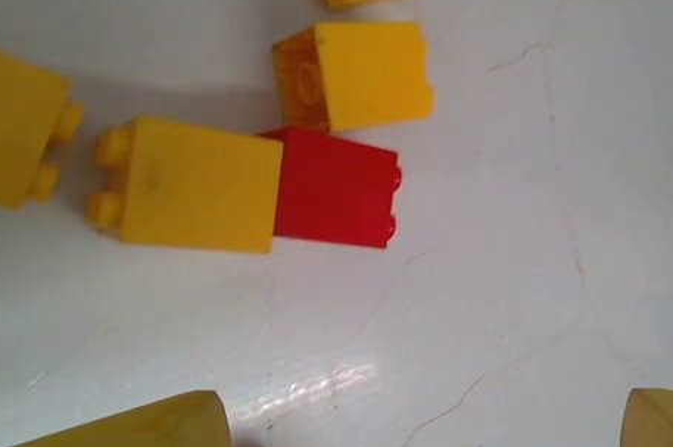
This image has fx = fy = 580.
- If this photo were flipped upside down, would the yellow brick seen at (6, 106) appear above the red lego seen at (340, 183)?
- no
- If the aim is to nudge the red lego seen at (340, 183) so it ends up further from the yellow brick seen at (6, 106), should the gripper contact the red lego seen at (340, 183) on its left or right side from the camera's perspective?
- left
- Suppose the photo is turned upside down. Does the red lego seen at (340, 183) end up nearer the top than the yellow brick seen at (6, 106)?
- yes
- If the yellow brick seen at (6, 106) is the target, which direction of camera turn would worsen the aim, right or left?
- right
